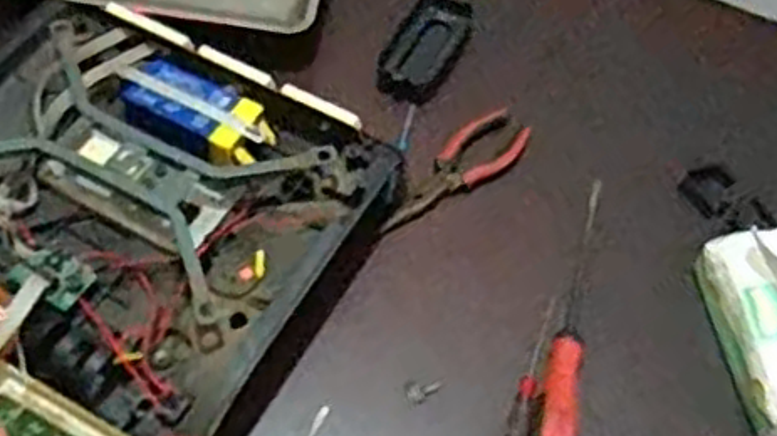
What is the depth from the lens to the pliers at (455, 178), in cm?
79.7
